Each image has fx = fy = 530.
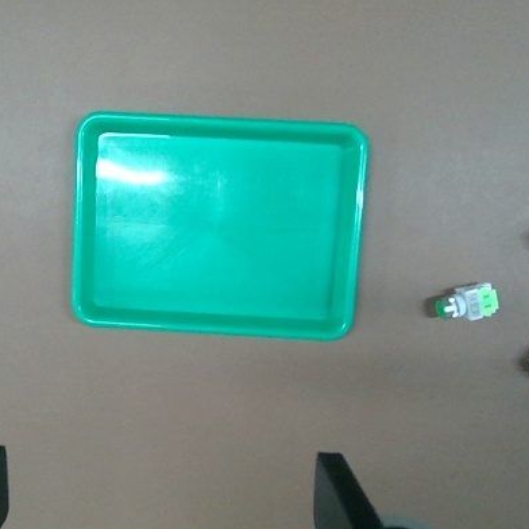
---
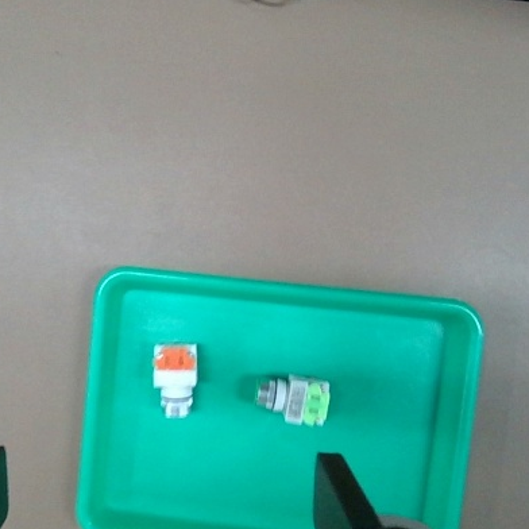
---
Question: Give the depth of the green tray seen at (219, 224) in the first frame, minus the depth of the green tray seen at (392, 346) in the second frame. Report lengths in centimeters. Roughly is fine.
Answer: 16 cm

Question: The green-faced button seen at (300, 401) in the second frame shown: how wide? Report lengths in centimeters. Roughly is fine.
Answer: 4 cm

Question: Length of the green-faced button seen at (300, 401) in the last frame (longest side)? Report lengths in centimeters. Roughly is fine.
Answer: 6 cm

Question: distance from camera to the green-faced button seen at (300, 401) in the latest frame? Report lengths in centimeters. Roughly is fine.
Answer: 45 cm

